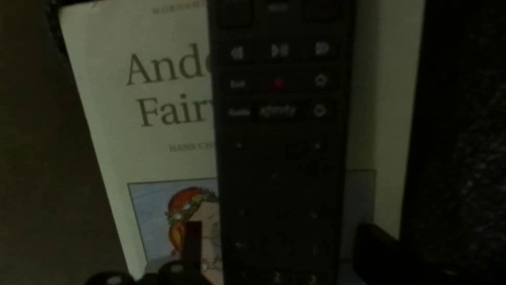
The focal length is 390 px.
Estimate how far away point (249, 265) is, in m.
0.14
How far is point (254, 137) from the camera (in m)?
0.12
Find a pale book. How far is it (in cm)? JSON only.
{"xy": [110, 95], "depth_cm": 15.5}
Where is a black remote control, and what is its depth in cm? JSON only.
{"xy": [280, 174], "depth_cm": 12.8}
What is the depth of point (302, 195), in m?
0.13
